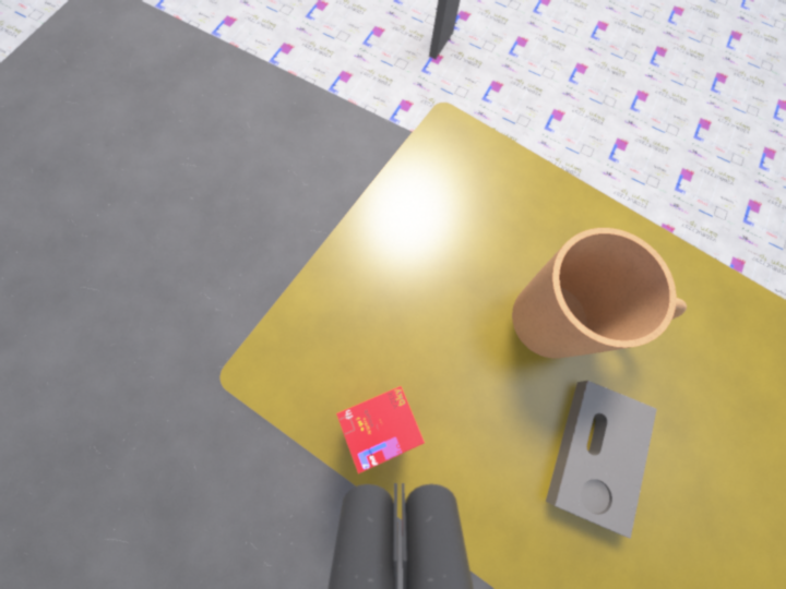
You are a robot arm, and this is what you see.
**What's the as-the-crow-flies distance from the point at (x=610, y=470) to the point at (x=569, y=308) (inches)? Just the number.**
5.9

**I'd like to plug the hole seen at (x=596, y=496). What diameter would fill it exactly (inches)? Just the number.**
1.1

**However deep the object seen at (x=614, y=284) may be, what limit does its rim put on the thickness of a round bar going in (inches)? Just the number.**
3.3

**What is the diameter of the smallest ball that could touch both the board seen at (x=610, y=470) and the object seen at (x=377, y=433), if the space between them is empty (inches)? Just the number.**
5.2

